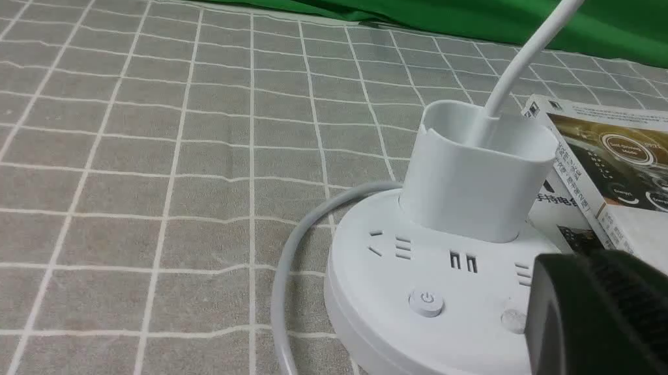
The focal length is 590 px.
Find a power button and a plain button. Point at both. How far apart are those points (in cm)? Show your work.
Power button: pixel (426, 303), depth ≈ 27.1 cm
Plain button: pixel (513, 319), depth ≈ 27.5 cm
Gap in the image plane ≈ 4.2 cm
Depth gap = 27.5 - 27.1 = 0.4 cm
Distance = sqrt(gap in the image plane^2 + depth gap^2) = sqrt(4.2^2 + 0.4^2) = 4.2 cm
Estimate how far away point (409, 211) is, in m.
0.322
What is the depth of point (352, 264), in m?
0.286
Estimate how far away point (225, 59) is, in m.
0.510
